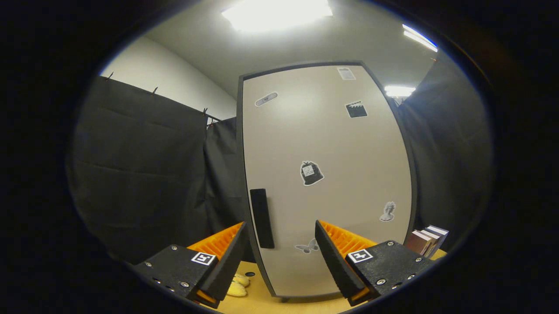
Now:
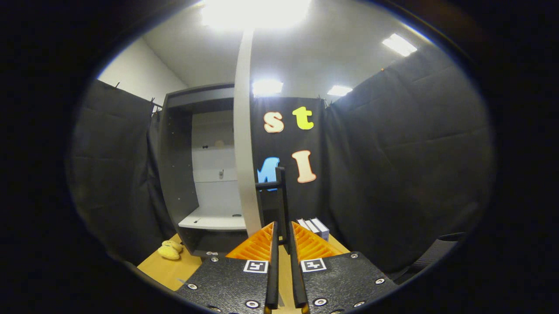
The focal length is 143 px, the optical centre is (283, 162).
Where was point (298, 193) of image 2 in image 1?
hidden
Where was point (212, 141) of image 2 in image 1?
hidden
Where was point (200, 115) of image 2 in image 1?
hidden
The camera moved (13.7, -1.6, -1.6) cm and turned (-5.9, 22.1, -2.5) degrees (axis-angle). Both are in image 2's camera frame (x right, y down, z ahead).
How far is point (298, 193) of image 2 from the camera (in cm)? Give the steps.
Same point in image 1: hidden, so can't triangulate
Estimated depth ≈ 117.9 cm
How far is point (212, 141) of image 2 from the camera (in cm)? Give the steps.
Same point in image 1: hidden, so can't triangulate
Estimated depth ≈ 70.3 cm
